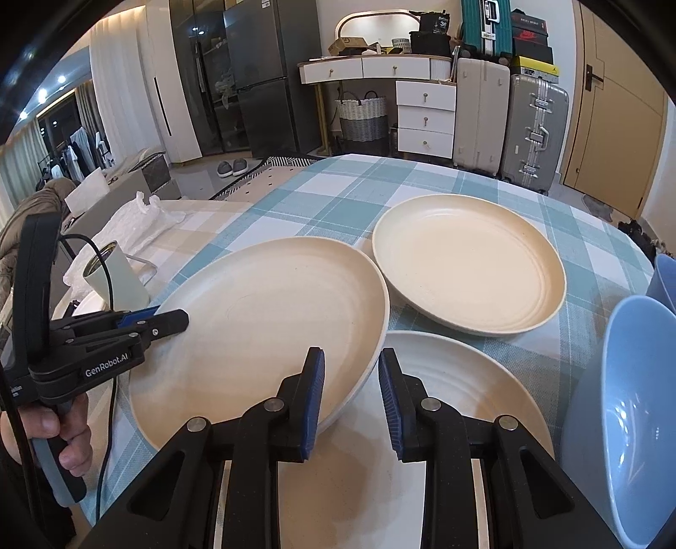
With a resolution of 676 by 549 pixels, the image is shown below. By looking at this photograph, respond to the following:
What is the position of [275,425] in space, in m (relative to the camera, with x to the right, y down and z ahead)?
(-0.023, 0.040, 0.069)

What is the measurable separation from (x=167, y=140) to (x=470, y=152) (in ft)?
11.70

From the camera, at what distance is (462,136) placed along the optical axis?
1.37 m

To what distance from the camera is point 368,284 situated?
18.0 cm

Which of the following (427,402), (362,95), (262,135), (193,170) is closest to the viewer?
(427,402)

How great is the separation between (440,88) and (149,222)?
5.556 feet

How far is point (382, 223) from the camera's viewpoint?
28.0 cm

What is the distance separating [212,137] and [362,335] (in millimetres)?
3268

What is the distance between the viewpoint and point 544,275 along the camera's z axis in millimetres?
235

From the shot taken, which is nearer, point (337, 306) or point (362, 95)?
point (337, 306)

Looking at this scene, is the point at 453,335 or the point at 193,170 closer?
the point at 453,335

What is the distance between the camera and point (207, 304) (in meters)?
0.20

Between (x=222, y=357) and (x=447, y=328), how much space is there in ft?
0.60

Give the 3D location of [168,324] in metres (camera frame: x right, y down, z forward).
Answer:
(-0.150, 0.027, 0.173)

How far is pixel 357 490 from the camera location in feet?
0.42

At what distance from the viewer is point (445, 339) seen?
172 mm

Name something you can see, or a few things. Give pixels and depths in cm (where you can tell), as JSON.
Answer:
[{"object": "white plate", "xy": [461, 393], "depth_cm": 16.1}, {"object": "blue bowl", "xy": [634, 406]}]

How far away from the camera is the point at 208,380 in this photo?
0.510ft
